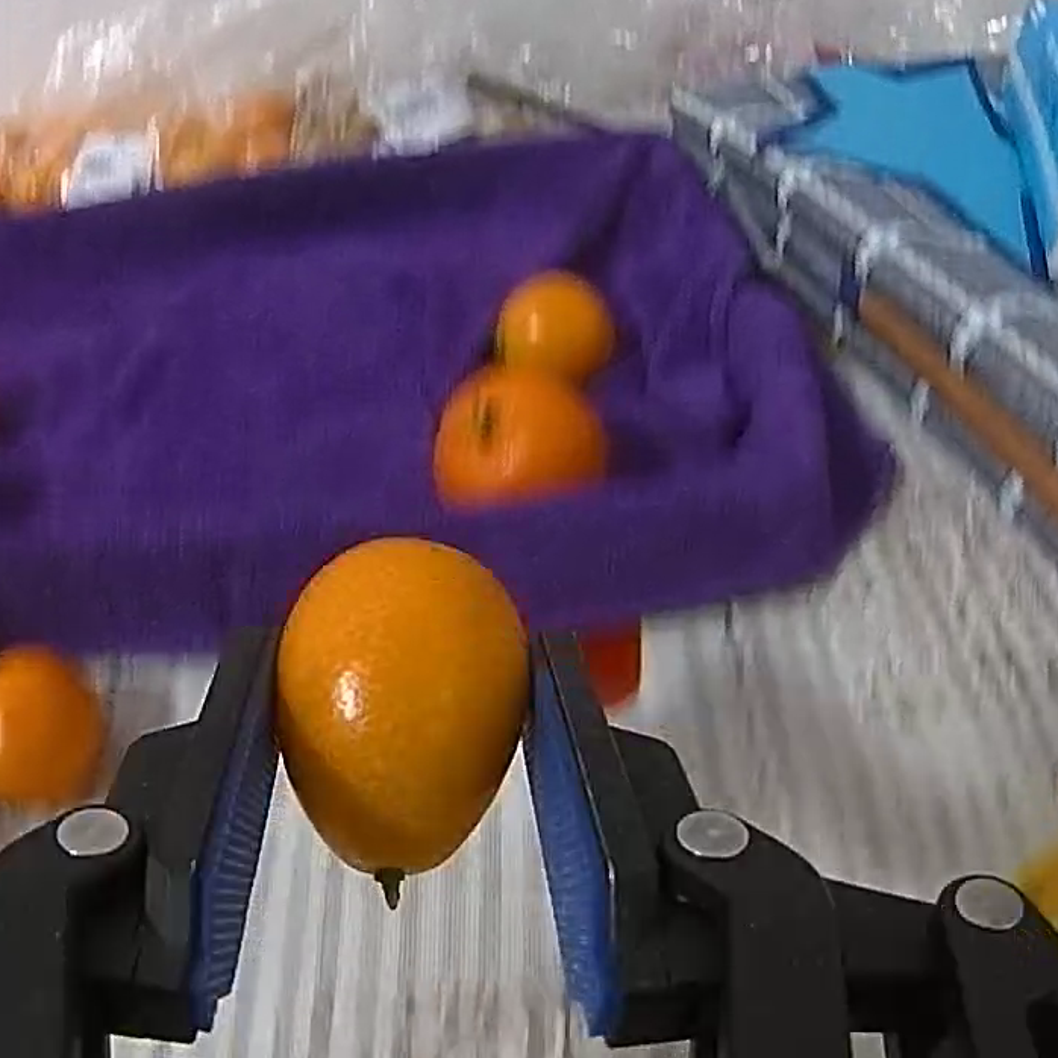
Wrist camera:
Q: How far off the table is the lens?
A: 17.9 cm
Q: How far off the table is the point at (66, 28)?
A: 7.8 cm
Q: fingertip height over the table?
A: 7.0 cm
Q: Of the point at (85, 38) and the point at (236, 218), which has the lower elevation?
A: The point at (236, 218)
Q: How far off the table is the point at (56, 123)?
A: 3.8 cm
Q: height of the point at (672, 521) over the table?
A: 3.0 cm
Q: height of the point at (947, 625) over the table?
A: 0.0 cm
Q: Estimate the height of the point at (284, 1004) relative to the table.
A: 0.0 cm
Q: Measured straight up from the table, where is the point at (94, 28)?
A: 7.7 cm
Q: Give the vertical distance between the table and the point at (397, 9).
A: 6.4 cm
